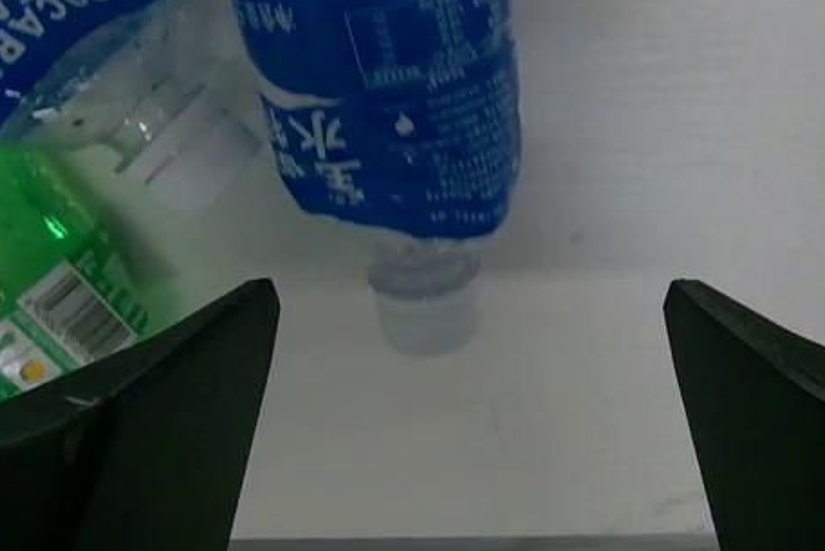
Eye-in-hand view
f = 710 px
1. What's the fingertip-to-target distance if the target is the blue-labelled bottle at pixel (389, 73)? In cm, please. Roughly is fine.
5
